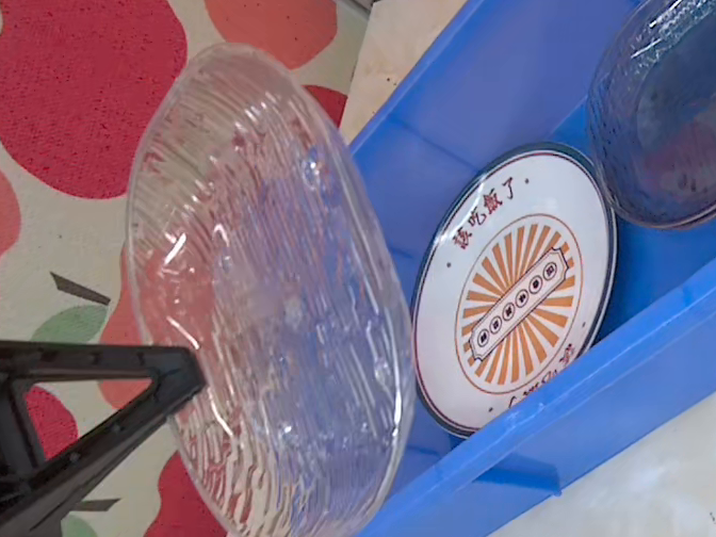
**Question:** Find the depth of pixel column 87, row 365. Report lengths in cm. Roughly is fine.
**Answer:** Roughly 30 centimetres from the viewpoint.

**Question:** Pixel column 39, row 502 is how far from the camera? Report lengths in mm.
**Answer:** Roughly 285 millimetres.

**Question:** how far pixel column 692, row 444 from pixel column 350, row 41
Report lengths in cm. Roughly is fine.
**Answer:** Roughly 64 centimetres.

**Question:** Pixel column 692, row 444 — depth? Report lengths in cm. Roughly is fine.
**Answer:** It's roughly 32 centimetres from the lens.

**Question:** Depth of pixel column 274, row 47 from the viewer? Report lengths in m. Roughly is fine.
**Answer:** 0.82 metres.

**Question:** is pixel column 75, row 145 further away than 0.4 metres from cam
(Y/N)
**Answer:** Y

